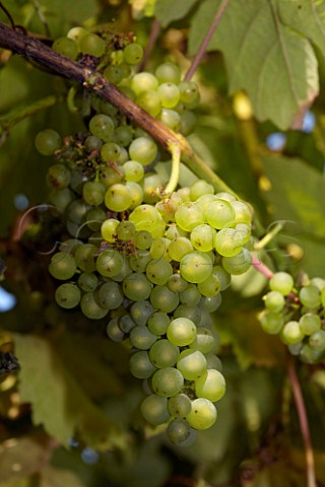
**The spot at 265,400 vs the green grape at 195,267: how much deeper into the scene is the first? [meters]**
~0.375m

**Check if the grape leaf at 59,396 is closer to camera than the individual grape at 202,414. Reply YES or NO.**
NO

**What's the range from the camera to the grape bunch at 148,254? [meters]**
~0.502m

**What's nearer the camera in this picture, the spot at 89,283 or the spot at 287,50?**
The spot at 89,283

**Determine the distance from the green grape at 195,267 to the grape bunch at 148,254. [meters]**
~0.024m

